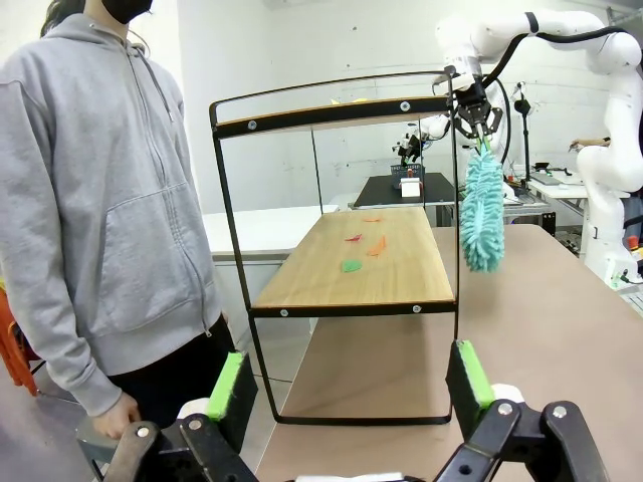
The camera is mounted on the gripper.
(1) Which is closer to the camera if you compare point 153,251 and the shelf near 352,262?
Solution: The shelf near 352,262
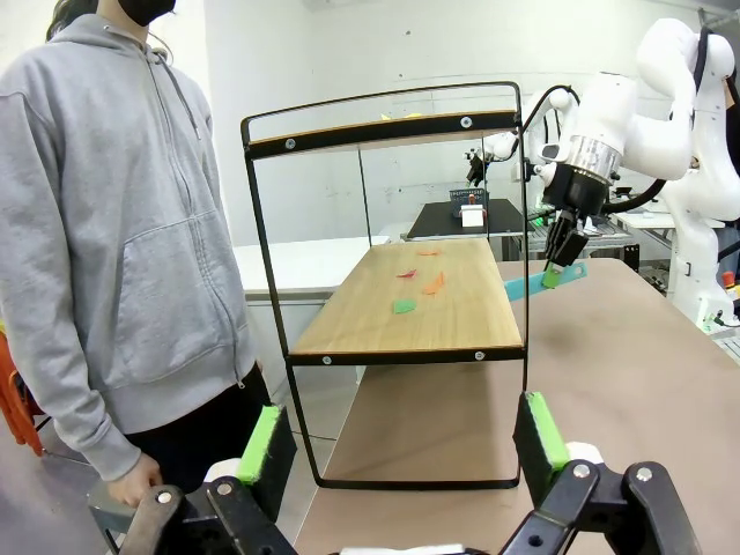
(2) Which is closer to the camera if you compare the person near 128,231 and point 552,365?
Solution: The person near 128,231
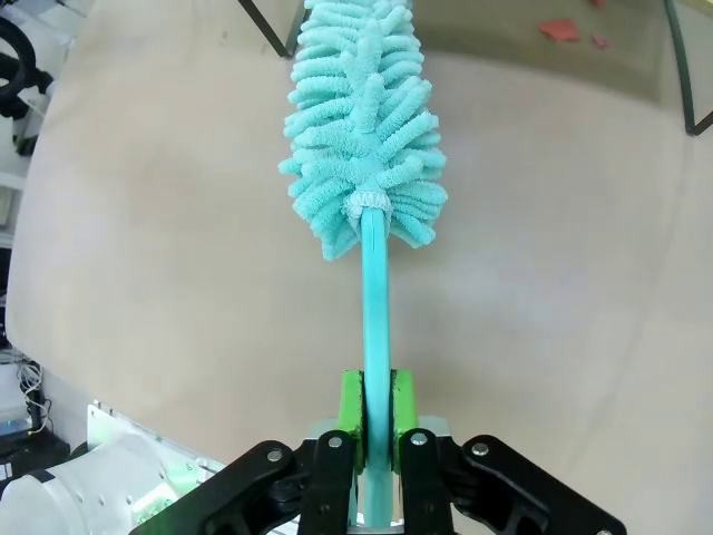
(3) Which is closer to the camera if you compare the teal fluffy duster near 362,123 and point 608,372?
Solution: The teal fluffy duster near 362,123
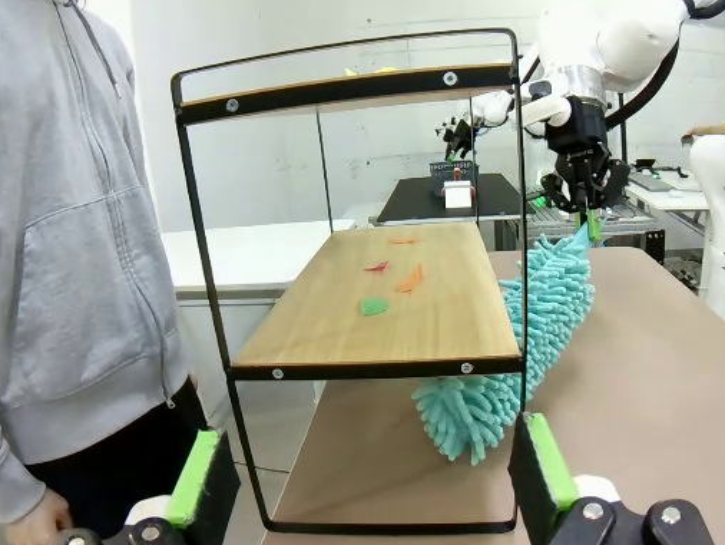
(4) Which is closer to the camera if you compare point 353,192 and the shelf near 346,323?
Solution: The shelf near 346,323
